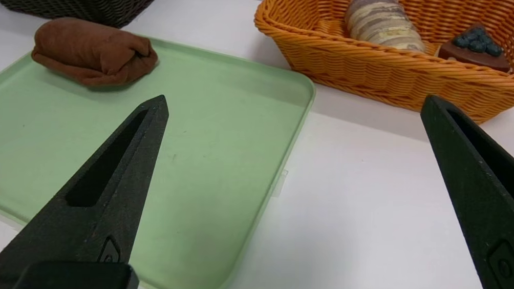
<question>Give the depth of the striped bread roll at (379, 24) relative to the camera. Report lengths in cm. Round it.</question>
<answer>38 cm or so.</answer>
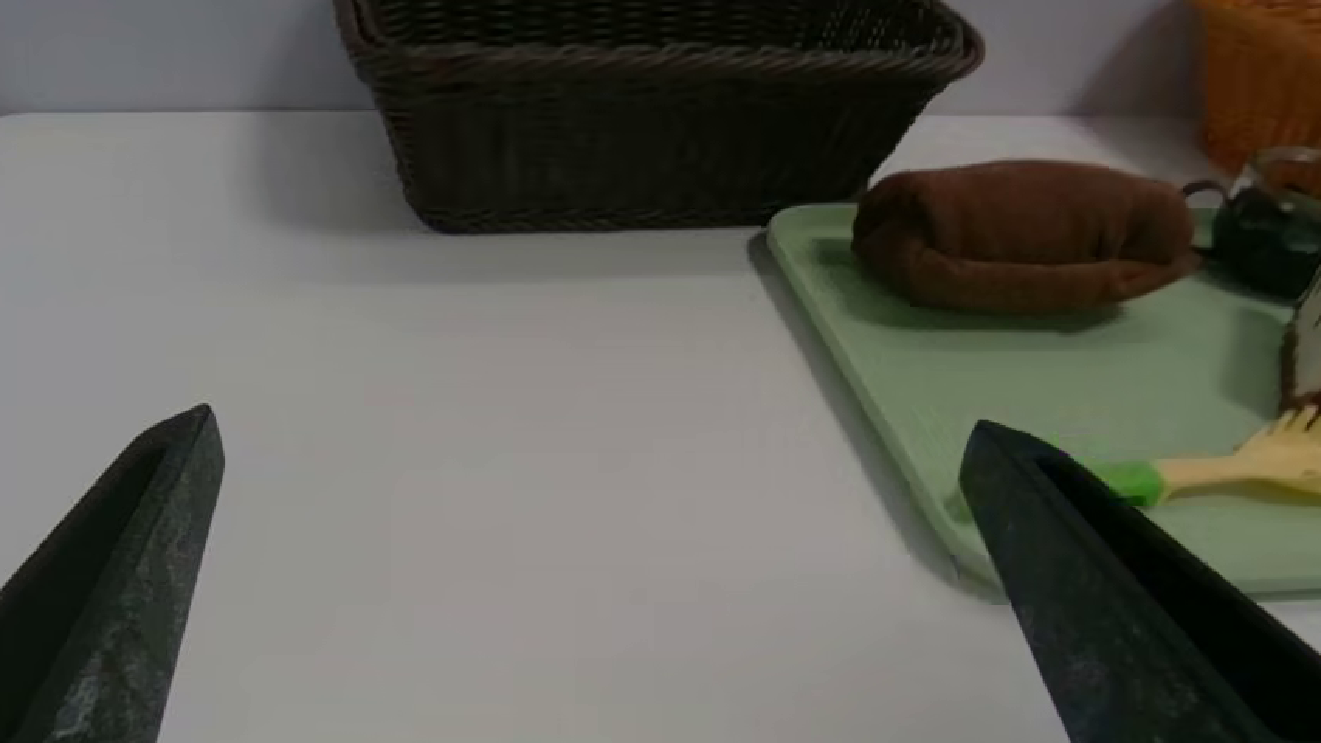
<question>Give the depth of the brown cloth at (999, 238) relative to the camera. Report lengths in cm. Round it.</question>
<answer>41 cm or so.</answer>
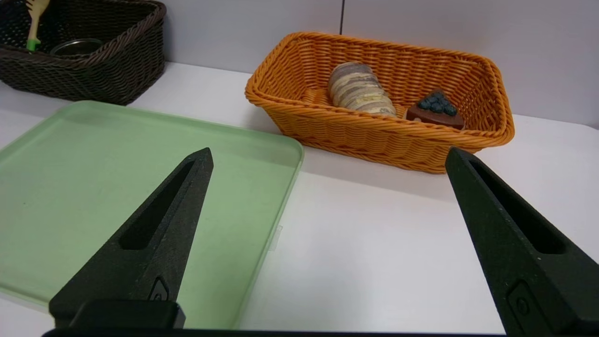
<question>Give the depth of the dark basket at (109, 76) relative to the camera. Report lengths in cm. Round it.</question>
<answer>43 cm or so.</answer>
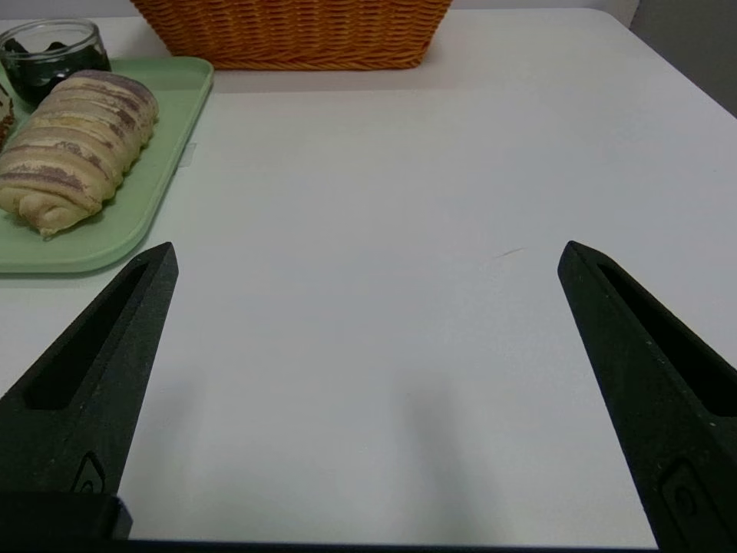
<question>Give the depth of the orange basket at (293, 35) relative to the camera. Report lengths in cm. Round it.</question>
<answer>42 cm or so.</answer>
